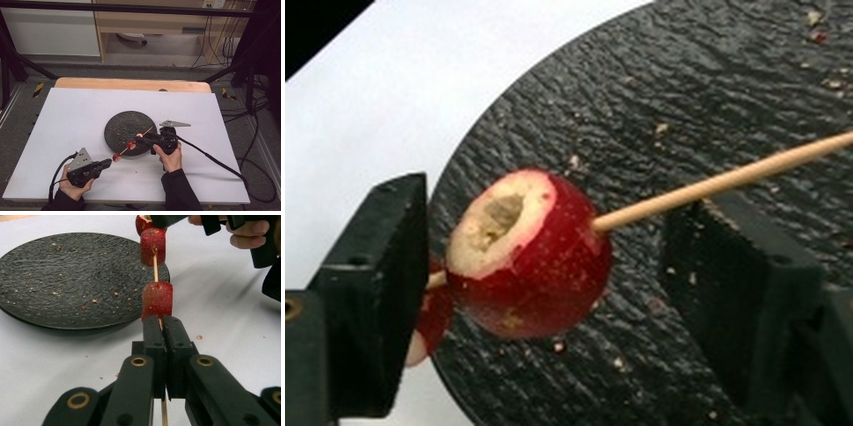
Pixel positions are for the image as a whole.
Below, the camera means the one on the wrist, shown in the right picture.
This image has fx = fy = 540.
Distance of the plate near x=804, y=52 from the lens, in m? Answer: 0.208 m
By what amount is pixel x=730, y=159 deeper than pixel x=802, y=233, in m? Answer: 0.029 m
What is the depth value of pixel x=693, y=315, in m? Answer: 0.100 m
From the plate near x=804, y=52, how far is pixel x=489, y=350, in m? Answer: 0.157 m
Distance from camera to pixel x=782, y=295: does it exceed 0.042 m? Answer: yes
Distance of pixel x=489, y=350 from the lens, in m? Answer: 0.180 m
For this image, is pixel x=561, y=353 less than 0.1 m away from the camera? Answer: no
